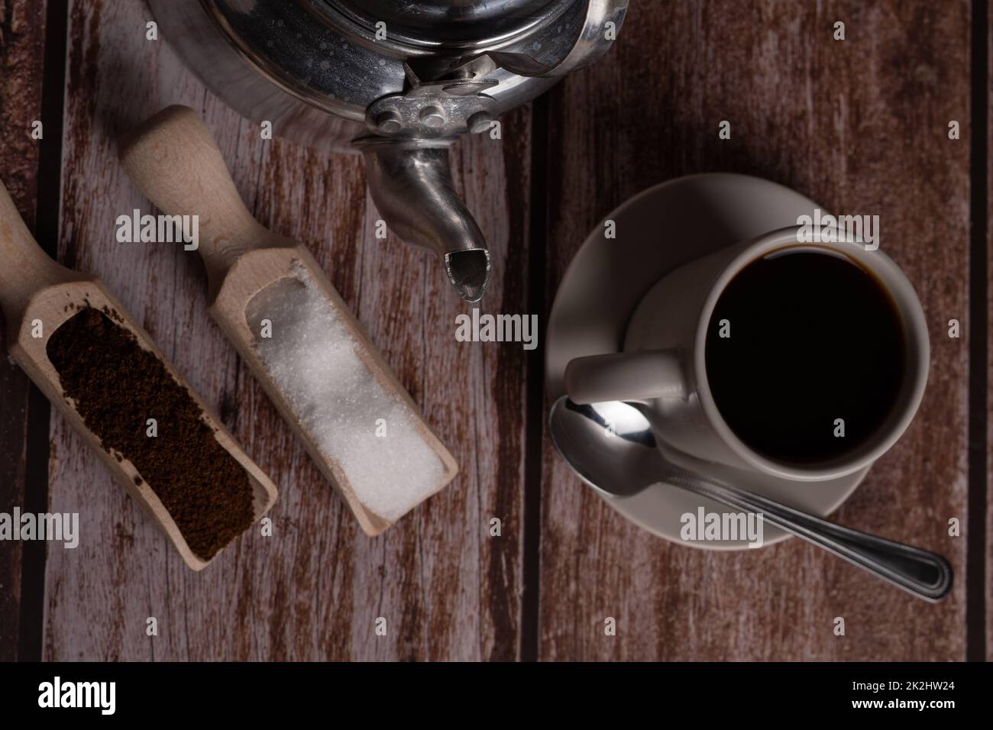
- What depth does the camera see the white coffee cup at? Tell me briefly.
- Around 373 mm.
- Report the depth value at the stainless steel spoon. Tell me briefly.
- Close to 425 mm.
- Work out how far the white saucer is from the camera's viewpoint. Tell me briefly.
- Around 423 mm.
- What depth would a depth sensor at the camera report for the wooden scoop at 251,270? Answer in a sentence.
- It's 420 mm away.
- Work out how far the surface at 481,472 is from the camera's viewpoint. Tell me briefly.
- Roughly 447 mm.
